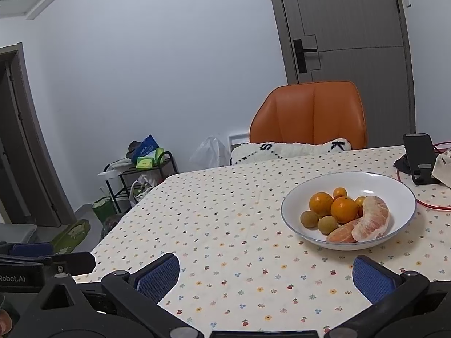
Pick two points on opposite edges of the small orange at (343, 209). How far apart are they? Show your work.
Physical size ~ 3.9 cm
Edge pixels: (335, 219), (353, 200)
Apparent size = sqrt((353 - 335)**2 + (219 - 200)**2) = 26 px
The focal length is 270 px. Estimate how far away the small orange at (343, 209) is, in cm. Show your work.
Distance from the camera = focal length * physical size / apparent size = 270 * 3.9 / 26 = 40.5 cm
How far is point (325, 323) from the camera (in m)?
0.258
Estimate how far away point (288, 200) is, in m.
0.443
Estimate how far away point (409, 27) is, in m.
1.375
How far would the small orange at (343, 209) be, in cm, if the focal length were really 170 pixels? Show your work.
Distance from the camera = focal length * physical size / apparent size = 170 * 3.9 / 26 = 25.5 cm
